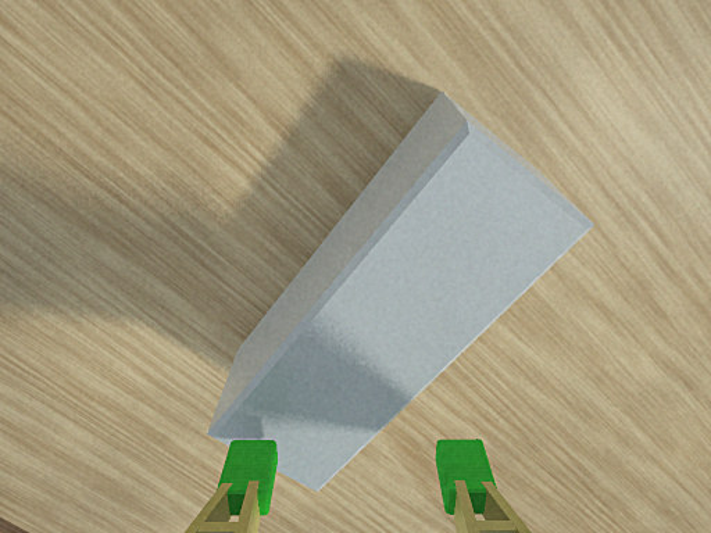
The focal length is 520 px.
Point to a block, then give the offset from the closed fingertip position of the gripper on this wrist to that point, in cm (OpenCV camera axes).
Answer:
[395, 293], offset (0.8, -3.6, -1.2)

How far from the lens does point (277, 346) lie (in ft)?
0.38

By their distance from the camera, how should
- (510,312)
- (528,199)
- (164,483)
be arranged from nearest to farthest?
(528,199) → (510,312) → (164,483)

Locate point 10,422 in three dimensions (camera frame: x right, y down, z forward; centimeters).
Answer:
(-11.5, 5.2, 17.4)

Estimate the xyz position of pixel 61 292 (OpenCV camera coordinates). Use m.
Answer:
(-0.085, 0.007, 0.151)

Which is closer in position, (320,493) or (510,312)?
(510,312)

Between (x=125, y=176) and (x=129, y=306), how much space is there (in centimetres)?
4.0

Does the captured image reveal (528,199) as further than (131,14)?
No

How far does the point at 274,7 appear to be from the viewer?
0.12m

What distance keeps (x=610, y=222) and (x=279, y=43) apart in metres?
0.10

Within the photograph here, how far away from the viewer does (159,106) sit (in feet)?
0.42

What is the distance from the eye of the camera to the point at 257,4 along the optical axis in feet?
0.38

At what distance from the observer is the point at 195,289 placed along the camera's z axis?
5.91 inches

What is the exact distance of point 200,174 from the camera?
0.14 metres

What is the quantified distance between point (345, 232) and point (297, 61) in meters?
0.04

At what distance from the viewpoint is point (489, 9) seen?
11.6 centimetres

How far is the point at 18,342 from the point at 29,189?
52 mm

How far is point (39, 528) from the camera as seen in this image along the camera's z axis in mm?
199
